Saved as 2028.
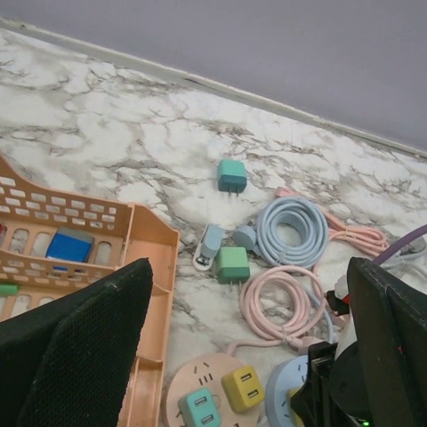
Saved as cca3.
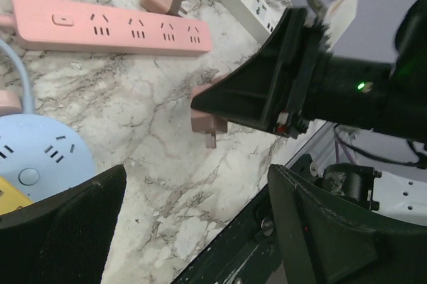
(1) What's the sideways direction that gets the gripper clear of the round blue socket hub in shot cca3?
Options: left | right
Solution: right
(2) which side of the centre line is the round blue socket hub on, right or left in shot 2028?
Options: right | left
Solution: right
